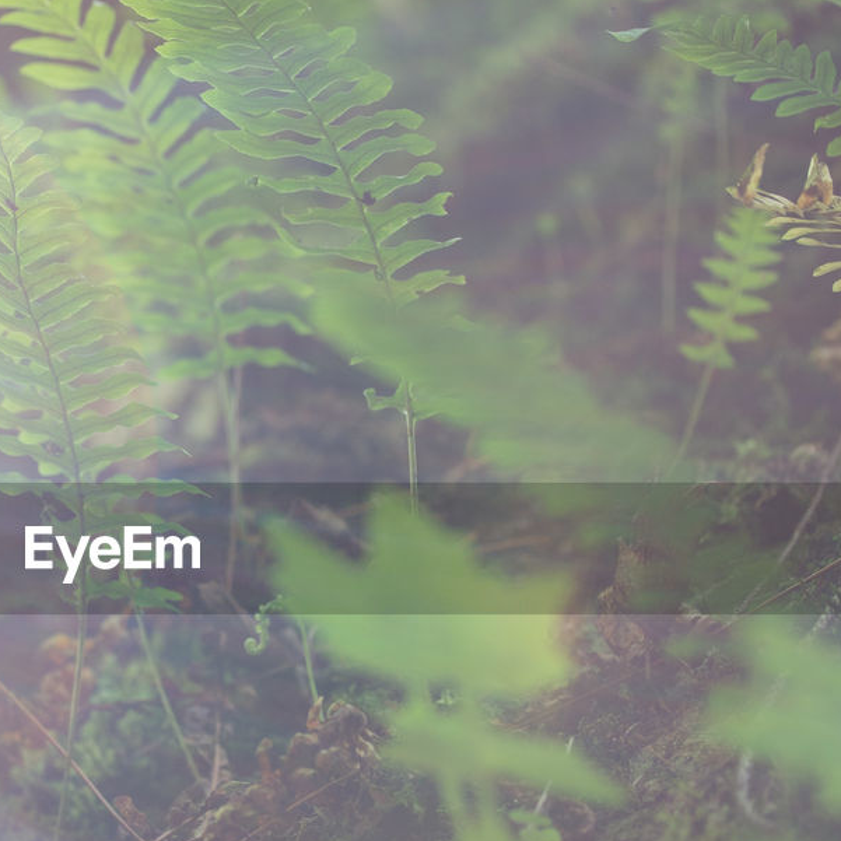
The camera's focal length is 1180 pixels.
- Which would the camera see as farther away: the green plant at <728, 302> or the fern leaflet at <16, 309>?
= green plant
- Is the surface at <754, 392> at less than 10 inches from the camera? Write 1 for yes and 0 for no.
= 0
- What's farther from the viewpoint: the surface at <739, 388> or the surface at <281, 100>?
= surface at <739, 388>
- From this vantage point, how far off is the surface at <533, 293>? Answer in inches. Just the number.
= 23.8
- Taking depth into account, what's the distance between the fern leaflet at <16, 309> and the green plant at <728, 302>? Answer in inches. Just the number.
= 10.8
